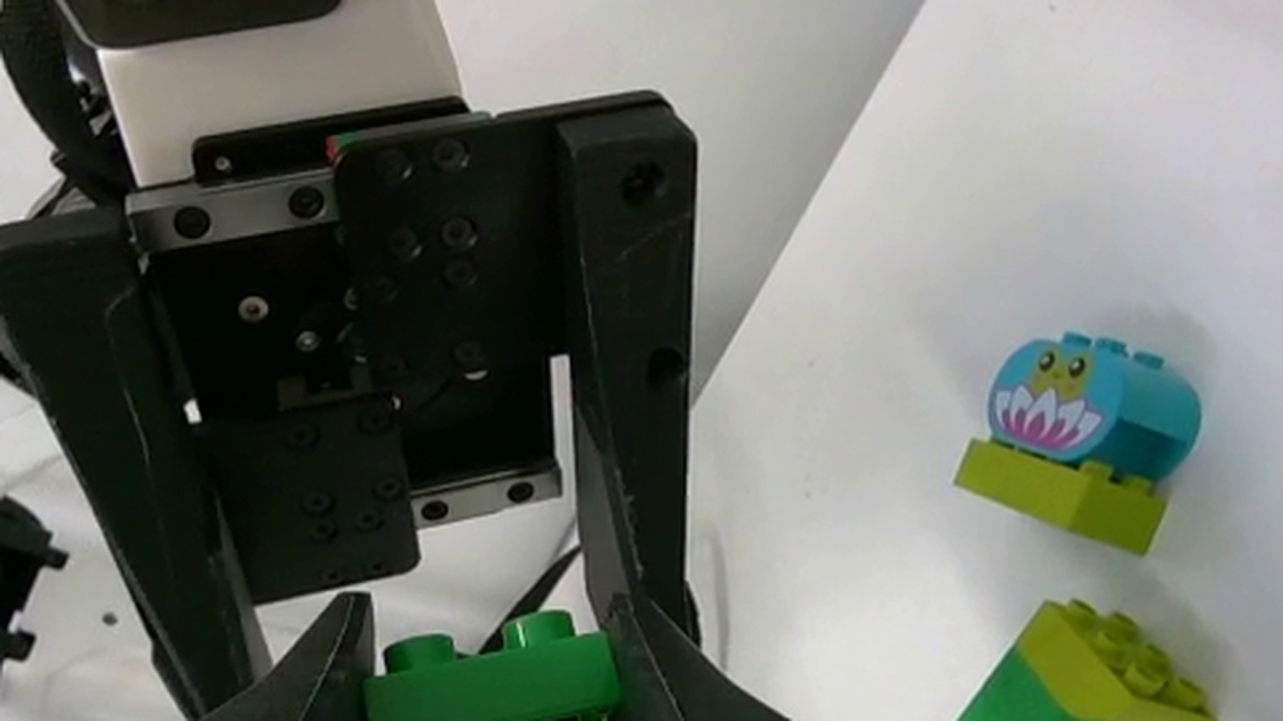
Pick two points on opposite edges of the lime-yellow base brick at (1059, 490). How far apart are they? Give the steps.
Actual size: about 6.7 cm
Edge pixels: (964, 460), (1158, 521)
Size in the image = sqrt((1158 - 964)^2 + (521 - 460)^2) = 203 px
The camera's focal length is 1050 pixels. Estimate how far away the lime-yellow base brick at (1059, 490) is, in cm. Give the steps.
Distance = focal length * actual size / size in the image = 1050 * 6.7 / 203 = 34.7 cm
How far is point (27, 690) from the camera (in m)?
0.465
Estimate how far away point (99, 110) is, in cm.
23.7
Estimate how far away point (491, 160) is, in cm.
17.7
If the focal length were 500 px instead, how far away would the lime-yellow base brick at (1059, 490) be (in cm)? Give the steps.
Distance = focal length * actual size / size in the image = 500 * 6.7 / 203 = 16.5 cm
